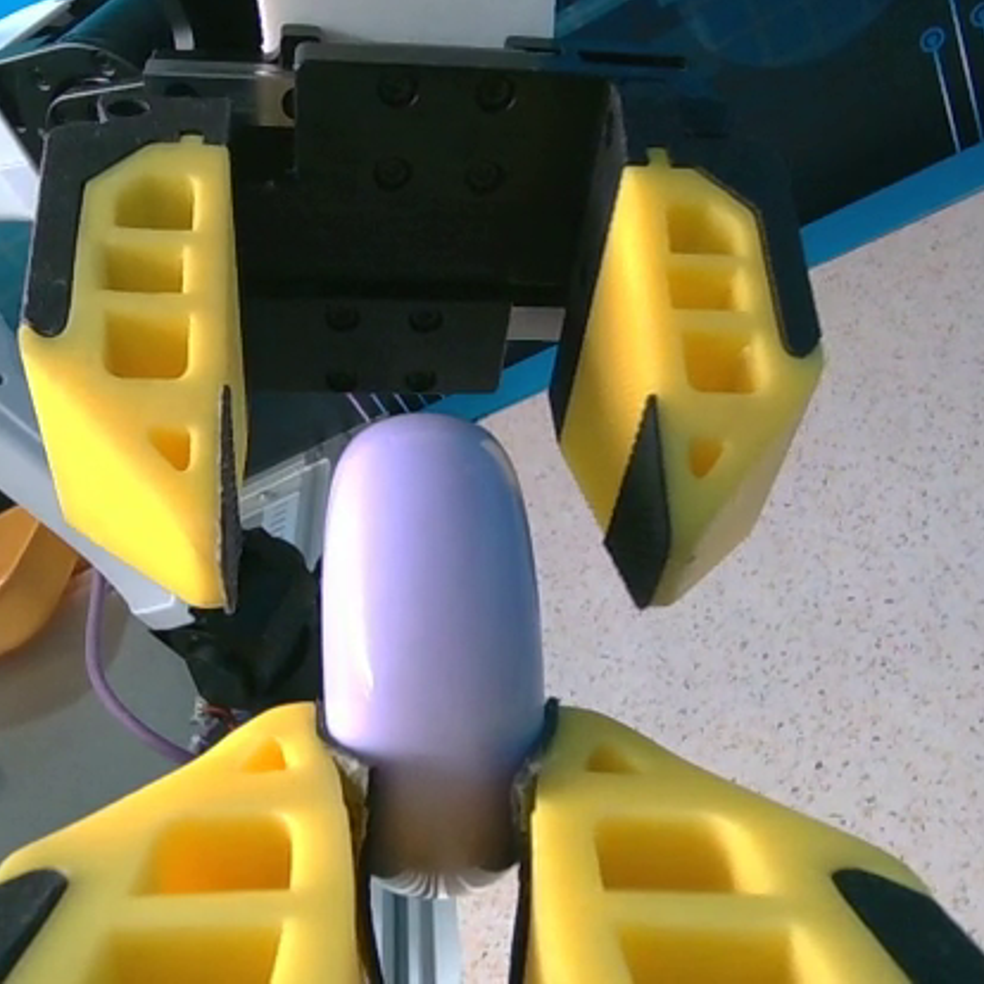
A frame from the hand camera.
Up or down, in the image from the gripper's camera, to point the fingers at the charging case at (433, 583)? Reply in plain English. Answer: Needs to go up.
